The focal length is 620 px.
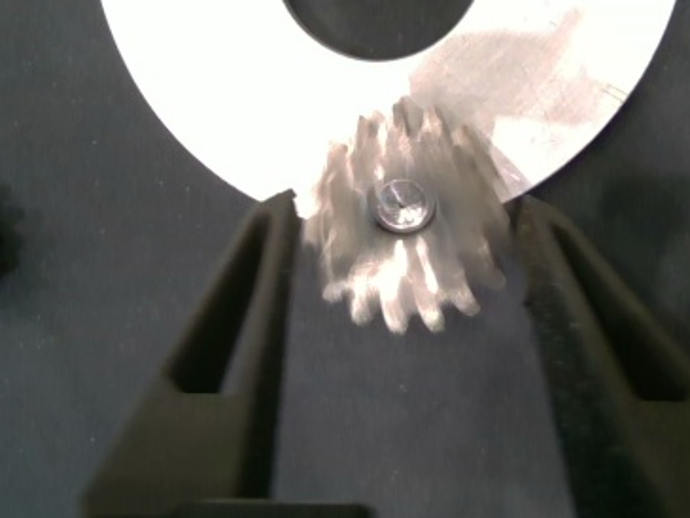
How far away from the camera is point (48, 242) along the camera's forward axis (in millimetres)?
183

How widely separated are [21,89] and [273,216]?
0.097m

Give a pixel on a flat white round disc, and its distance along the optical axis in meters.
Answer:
(186, 23), 0.149 meters

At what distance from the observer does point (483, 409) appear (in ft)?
0.626

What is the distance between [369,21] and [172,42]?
4.9 centimetres

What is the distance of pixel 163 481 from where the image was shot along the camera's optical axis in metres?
0.069

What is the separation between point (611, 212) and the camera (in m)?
0.162

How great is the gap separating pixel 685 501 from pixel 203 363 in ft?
0.198

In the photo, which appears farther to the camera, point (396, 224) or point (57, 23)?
point (57, 23)

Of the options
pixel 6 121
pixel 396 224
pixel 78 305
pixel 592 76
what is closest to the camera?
pixel 396 224

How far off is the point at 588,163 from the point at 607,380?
0.303 feet

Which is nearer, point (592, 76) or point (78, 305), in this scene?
point (592, 76)

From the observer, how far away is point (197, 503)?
6.3cm

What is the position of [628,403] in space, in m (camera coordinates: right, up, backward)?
(0.036, -0.018, -0.077)

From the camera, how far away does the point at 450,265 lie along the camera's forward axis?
121 mm

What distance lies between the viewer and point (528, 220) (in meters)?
0.119

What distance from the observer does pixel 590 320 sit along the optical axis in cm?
9.0

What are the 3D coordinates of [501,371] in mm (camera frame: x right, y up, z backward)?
(47, -34, -185)
